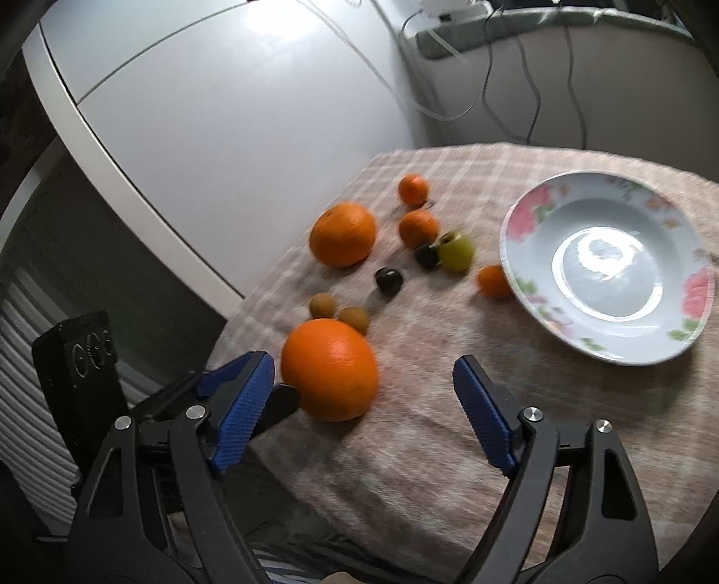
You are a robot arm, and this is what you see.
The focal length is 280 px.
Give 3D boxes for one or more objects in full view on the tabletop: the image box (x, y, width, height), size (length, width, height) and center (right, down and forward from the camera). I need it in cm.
green fruit: [437, 231, 38, 42]; [3.1, 2.1, 2.5]; [8.0, -3.1, 21.5] cm
dark round fruit: [375, 268, 29, 28]; [2.1, 1.5, 1.8]; [2.7, -0.8, 23.7] cm

